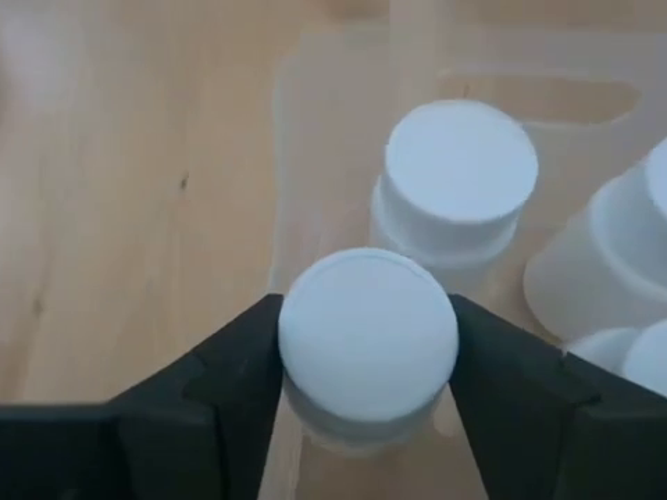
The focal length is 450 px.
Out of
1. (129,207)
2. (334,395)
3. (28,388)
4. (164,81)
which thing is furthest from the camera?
(164,81)

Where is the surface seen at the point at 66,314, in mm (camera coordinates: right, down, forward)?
(-107, 26, 175)

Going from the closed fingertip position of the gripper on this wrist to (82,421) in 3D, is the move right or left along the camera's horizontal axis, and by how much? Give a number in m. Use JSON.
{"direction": "left", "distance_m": 0.026}

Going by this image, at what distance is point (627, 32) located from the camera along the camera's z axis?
8.46 inches

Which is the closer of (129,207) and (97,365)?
(97,365)

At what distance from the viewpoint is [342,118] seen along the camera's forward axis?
0.668ft

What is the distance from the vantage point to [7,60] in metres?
0.229

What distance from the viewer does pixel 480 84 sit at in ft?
0.681

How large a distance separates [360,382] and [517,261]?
11.6 cm

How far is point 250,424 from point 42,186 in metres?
0.180

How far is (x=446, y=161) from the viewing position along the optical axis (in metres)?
0.110

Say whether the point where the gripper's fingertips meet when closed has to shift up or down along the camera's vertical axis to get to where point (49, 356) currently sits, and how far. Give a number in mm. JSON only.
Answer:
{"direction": "down", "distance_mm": 23}

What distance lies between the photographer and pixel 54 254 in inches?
7.26

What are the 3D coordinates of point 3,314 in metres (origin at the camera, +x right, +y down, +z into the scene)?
(-0.133, 0.026, 0.176)

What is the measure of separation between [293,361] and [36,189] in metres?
0.178

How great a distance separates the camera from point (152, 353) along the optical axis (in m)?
0.167

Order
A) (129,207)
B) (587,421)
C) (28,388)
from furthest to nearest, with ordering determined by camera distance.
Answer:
(129,207) → (28,388) → (587,421)

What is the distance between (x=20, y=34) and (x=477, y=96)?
0.243m

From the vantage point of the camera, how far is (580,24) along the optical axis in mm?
218

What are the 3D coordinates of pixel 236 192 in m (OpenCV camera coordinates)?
(-0.042, -0.025, 0.192)

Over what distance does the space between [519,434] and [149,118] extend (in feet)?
0.662

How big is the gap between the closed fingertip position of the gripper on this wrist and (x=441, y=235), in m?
0.029

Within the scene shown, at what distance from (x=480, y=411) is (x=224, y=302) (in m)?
0.113

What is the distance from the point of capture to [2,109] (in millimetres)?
217

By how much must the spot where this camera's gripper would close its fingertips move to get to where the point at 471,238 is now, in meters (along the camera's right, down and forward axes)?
(0.027, -0.021, 0.002)

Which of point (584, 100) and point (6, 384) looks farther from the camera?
point (584, 100)
